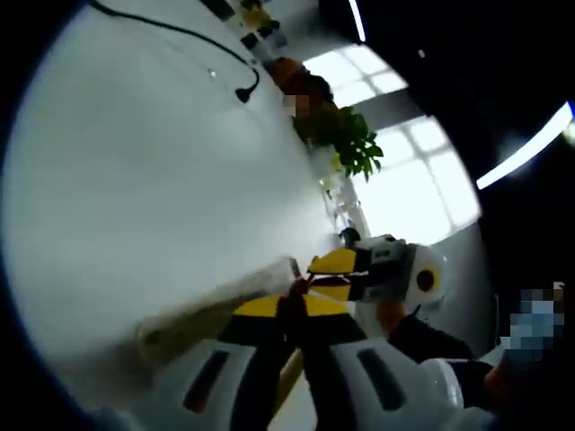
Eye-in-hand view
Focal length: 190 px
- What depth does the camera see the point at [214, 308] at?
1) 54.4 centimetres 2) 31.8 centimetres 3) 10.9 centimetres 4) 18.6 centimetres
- 3)
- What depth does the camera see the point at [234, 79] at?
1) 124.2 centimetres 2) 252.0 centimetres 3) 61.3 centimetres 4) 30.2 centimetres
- 4)
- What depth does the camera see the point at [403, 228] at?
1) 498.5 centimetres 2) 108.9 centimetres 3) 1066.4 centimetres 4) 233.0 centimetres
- 4)
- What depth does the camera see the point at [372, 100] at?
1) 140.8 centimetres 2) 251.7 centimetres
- 2)
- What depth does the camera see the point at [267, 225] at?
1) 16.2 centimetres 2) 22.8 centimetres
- 2)
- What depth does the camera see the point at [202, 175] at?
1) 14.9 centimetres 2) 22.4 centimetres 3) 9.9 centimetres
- 1)
